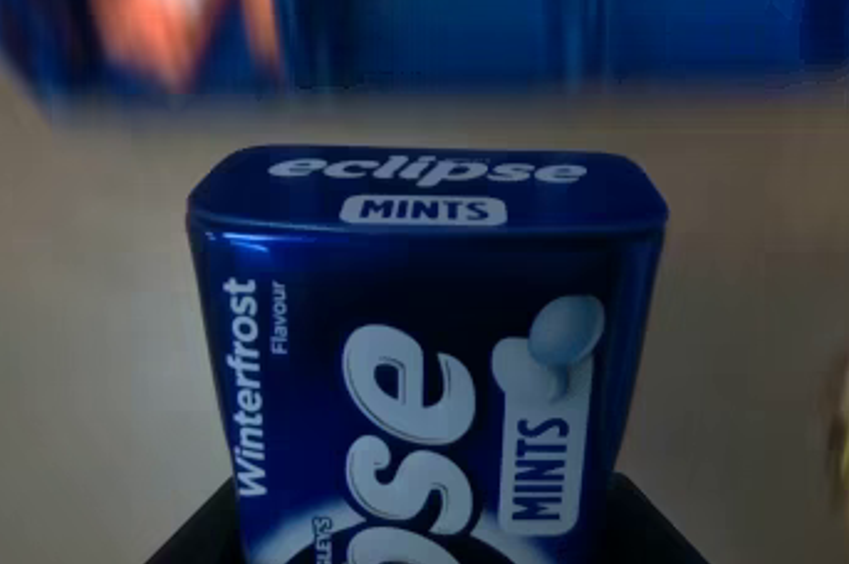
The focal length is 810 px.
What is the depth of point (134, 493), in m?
0.318
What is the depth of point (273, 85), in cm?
29.7
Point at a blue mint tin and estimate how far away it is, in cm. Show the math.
Position in the image: (424, 275)
Edge pixels: (221, 406), (627, 406)
Size in pixels = 627 − 221 = 406 px
True size ≈ 3.3 cm
Distance from the camera = focal length × true size ÷ size in pixels = 810 × 3.3 ÷ 406 = 6.6 cm
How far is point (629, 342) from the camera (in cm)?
6.4
